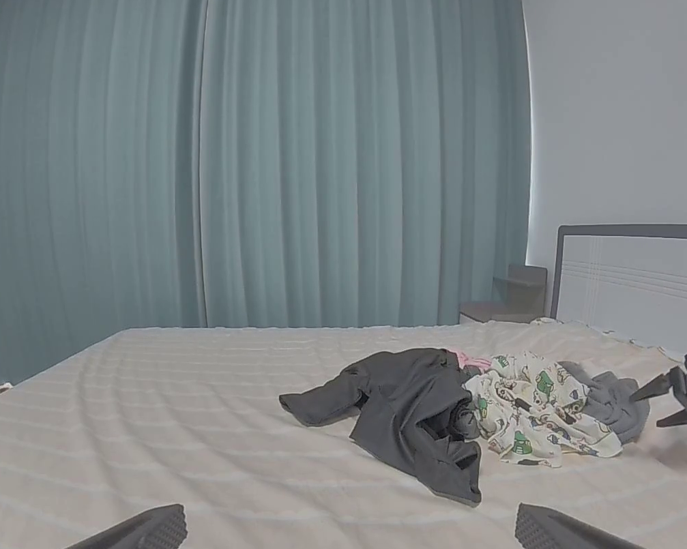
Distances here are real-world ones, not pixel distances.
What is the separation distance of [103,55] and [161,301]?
4.536 ft

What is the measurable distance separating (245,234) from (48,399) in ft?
3.732

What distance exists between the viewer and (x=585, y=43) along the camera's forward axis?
123.8 cm

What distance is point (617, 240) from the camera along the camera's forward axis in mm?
1102

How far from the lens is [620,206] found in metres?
1.118

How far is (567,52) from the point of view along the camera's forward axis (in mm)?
1368

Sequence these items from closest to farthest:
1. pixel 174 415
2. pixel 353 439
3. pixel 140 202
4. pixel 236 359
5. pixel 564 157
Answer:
1. pixel 353 439
2. pixel 174 415
3. pixel 236 359
4. pixel 564 157
5. pixel 140 202

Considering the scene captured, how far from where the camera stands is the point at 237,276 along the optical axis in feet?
5.555

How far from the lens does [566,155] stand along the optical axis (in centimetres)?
145.5

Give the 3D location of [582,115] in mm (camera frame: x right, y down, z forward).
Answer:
(1027, -732, 1323)

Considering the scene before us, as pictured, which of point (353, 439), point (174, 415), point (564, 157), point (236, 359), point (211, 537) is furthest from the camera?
point (564, 157)

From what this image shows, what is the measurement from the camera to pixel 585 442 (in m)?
0.510

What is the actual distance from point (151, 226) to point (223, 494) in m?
1.550

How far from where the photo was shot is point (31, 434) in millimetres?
538

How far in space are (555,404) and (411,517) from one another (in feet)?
1.317

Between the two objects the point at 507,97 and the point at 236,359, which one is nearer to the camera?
the point at 236,359

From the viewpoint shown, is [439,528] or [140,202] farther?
[140,202]

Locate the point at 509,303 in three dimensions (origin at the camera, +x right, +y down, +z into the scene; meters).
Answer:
(0.888, 0.134, 1.773)

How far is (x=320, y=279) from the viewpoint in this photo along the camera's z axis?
1729 millimetres

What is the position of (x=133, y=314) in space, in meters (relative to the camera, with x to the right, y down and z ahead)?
(-1.097, 0.177, 1.676)

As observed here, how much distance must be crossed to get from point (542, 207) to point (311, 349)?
4.493ft

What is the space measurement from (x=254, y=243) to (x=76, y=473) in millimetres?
1350
